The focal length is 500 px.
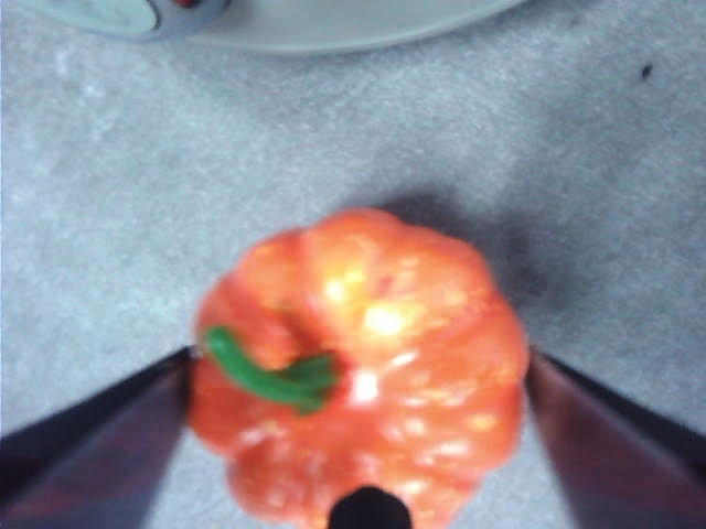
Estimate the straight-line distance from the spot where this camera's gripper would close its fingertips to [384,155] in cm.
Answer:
6.2

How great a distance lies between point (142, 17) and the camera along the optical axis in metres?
0.089

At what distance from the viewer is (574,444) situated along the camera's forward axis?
92mm

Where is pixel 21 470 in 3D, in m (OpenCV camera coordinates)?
(-0.043, 0.026, 0.062)

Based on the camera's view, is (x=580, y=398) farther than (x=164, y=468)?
Yes

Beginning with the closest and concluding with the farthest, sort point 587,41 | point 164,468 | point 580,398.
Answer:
point 164,468
point 580,398
point 587,41

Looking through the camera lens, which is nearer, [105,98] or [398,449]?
[398,449]

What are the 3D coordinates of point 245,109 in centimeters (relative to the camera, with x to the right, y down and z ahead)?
(-3.7, -4.8, 15.7)

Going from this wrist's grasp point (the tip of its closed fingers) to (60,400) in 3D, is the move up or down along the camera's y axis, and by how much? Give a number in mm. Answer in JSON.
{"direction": "down", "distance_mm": 22}

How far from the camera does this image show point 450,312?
0.097 metres

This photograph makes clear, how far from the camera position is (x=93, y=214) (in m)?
0.165

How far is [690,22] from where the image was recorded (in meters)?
0.140

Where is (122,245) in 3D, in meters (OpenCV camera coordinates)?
(-0.079, -0.006, 0.165)

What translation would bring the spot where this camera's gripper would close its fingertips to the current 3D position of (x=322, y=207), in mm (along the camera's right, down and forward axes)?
(-12, -43, 22)

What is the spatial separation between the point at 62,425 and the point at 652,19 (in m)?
0.171

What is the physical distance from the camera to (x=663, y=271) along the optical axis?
145 mm

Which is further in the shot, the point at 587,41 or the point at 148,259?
the point at 148,259

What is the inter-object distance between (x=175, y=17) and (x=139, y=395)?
0.220 ft

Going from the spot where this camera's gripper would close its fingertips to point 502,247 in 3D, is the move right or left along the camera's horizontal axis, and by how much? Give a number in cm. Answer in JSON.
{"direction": "right", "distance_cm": 4.3}

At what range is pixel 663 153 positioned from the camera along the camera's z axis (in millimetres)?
143

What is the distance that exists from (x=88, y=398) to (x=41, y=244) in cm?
11.1

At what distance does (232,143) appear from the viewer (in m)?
0.158

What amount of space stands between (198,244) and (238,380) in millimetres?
83

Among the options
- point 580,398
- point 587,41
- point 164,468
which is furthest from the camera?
point 587,41

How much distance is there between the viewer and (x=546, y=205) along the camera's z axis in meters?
0.148

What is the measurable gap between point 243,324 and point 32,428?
0.126ft

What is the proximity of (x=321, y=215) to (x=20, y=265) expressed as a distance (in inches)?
4.16
